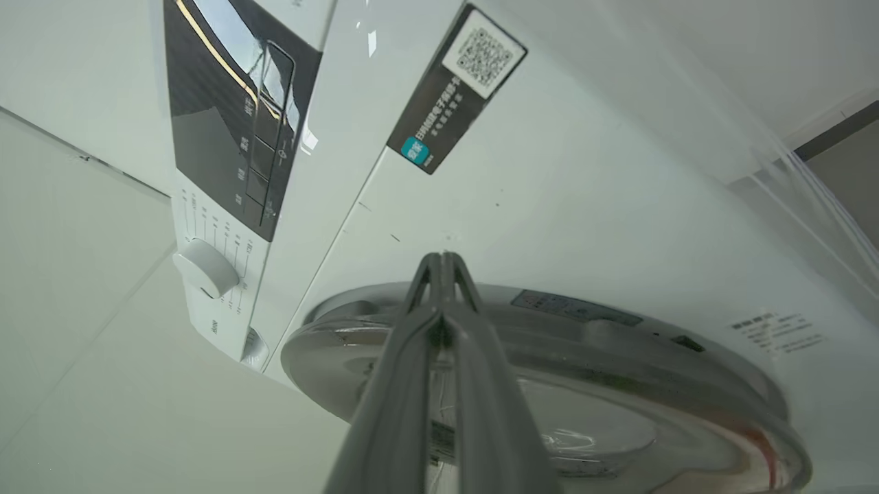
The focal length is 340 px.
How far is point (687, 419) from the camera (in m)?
0.189
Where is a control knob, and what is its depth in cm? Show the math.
Pixel: (206, 267)
Edge pixels: (186, 246), (226, 292)
Size in pixels = sqrt((226 - 186)^2 + (292 - 246)^2) = 61 px
Actual size: about 5.2 cm
Depth = focal length * actual size / size in pixels = 340 * 5.2 / 61 = 29.0 cm
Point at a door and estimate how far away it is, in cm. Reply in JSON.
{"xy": [618, 384], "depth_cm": 18.2}
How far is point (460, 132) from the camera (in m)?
0.152
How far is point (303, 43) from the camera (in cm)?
14.8
